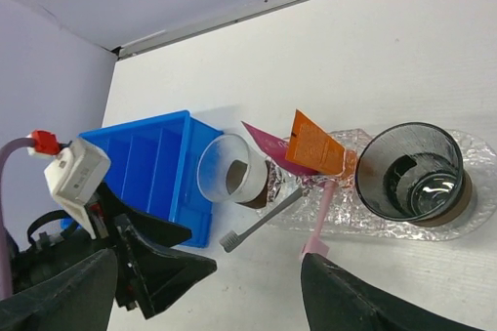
Would the gripper have to move left or right to meet the dark cup at 413,180?
The dark cup at 413,180? right.
Give the along-axis distance from the fingertip plane to the dark cup at 413,180.
18.2 cm along the approach axis.
